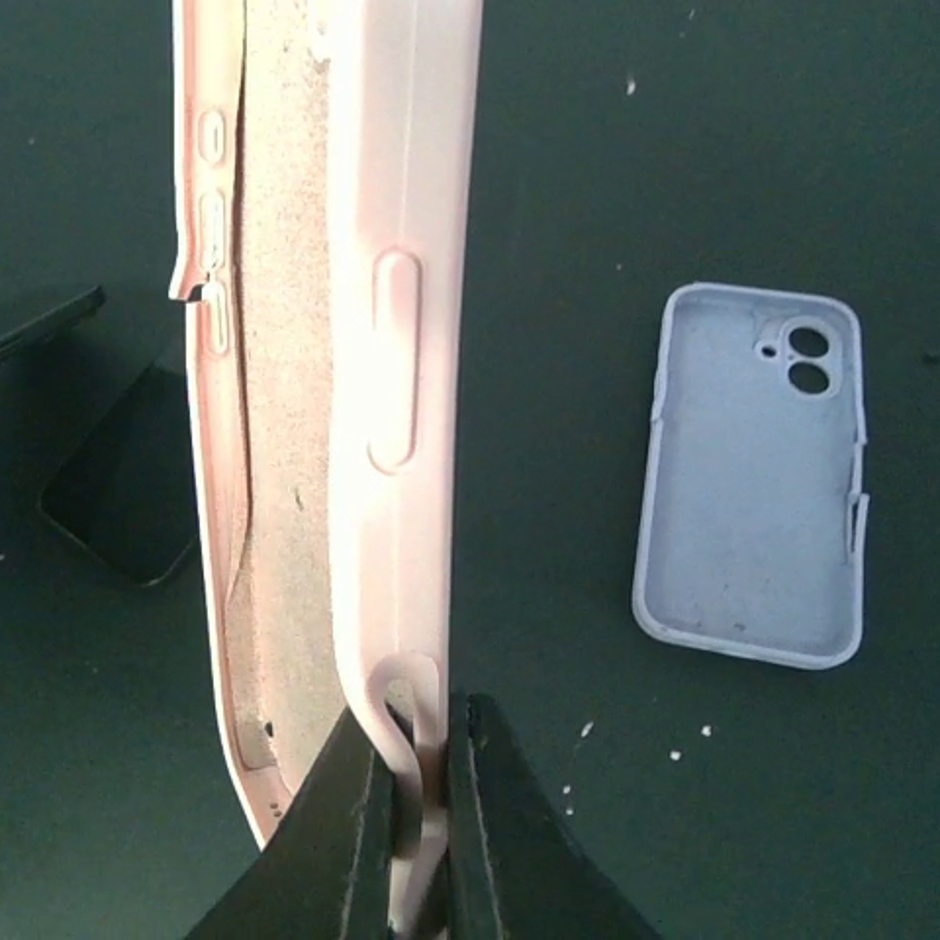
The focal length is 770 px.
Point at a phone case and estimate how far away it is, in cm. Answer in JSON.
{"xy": [749, 568], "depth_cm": 27.7}
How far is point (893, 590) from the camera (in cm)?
27.3
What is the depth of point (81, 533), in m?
0.31
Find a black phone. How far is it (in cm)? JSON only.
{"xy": [122, 494], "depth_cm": 31.1}
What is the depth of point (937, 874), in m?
0.24
